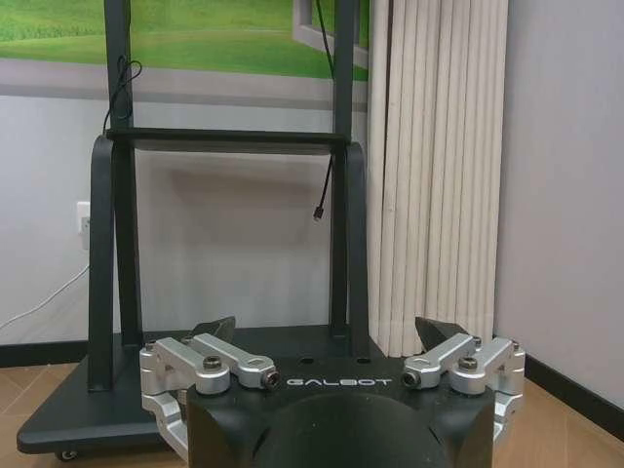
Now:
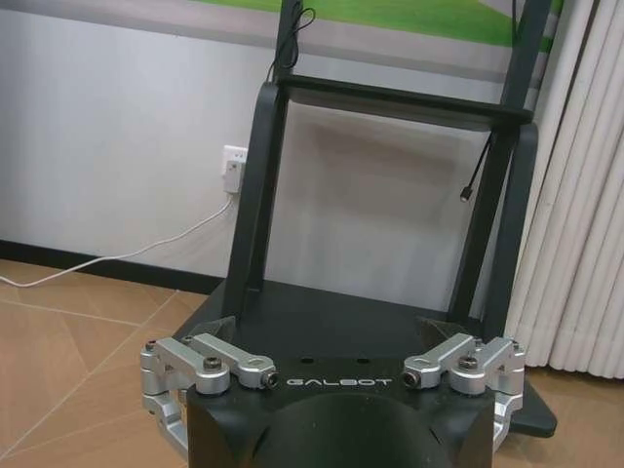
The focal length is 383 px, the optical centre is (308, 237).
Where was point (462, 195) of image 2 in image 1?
[315, 215]
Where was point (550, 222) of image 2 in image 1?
[395, 226]
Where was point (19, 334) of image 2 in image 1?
out of view
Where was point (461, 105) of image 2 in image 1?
[288, 137]
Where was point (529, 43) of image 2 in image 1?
[344, 74]
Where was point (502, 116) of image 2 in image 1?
[330, 141]
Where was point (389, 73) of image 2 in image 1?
[232, 111]
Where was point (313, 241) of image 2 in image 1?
[189, 282]
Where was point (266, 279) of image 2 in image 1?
[146, 331]
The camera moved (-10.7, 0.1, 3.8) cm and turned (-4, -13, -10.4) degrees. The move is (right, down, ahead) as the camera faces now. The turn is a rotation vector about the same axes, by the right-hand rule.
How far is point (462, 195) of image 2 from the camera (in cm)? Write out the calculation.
Same point in image 1: (315, 215)
Lens distortion: small
Without the rotation = (315, 215) rotated by (4, 13, 10.4) degrees = (410, 197)
Parallax in x = 410 - 462 = -52 px
Pixels from centre = 410 - 308 = 102 px
Depth = (focal length * move right - pixels from centre * move ahead) / parallax = (383 * (-10.7) - 102 * 3.8) / (-52) = (-4098.1 - 387.6) / (-52) = -4485.7 / (-52) = 86.3 cm
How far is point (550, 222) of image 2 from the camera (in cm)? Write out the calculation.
Same point in image 1: (395, 226)
Lens distortion: small
Without the rotation = (395, 226) rotated by (4, 13, 10.4) degrees = (496, 223)
Parallax in x = 496 - 550 = -54 px
Pixels from centre = 496 - 308 = 188 px
Depth = (focal length * move right - pixels from centre * move ahead) / parallax = (383 * (-10.7) - 188 * 3.8) / (-54) = (-4098.1 - 714.4) / (-54) = -4812.5 / (-54) = 89.1 cm
